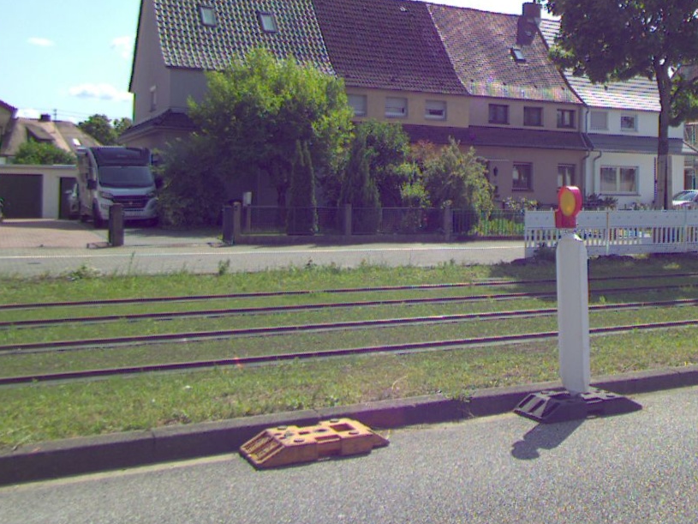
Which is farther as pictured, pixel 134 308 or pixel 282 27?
pixel 282 27

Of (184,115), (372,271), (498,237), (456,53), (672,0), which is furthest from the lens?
(456,53)

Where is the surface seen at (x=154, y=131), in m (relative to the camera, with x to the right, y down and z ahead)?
(-7.41, -4.88, 33.47)

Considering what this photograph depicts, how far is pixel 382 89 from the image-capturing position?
3556 centimetres

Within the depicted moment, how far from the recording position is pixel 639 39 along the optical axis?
59.5 feet

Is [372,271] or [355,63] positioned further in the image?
[355,63]

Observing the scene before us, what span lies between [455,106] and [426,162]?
35.6 feet

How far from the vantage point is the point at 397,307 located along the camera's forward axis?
34.0 feet

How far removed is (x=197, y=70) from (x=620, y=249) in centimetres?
2015

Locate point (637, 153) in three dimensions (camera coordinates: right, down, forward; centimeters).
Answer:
(1452, -513, 4078)

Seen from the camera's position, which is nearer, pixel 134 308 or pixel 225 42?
pixel 134 308

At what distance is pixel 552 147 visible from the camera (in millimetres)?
38743

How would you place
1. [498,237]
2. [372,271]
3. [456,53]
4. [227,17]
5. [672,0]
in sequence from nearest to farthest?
[372,271] → [672,0] → [498,237] → [227,17] → [456,53]

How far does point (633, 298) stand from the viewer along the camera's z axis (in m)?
10.8

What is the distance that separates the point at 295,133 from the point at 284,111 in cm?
90

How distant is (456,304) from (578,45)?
444 inches

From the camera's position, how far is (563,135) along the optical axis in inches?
1512

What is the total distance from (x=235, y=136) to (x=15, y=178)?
19596 mm

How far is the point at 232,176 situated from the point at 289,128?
16.8ft

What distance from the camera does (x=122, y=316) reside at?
977 cm

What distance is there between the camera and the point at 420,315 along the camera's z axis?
968 centimetres

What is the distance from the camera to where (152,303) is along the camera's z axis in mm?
10709

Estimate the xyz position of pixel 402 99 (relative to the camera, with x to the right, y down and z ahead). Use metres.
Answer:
(2.31, -6.74, 35.99)
